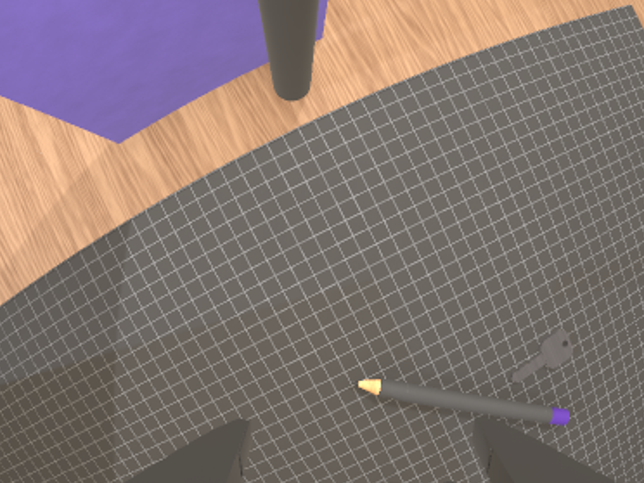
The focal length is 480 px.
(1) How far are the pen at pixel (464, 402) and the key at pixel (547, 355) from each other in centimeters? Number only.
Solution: 5.5
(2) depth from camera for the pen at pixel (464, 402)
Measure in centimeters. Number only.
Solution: 22.3
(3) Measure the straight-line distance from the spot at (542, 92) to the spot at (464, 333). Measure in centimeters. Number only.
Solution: 13.6
